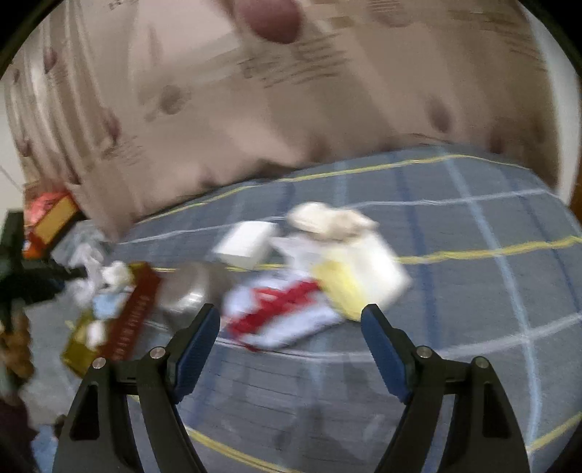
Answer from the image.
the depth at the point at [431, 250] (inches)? The camera is 8.6 inches from the point at [431, 250].
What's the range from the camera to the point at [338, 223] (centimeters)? Depth: 24.2 centimeters.
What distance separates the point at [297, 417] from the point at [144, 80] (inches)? I get 26.5 inches.
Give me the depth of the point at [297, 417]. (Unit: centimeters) Looks like 14.1 centimeters.
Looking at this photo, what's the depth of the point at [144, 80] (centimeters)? The point at [144, 80] sits about 33.9 centimeters away.
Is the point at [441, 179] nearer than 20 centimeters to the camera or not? No
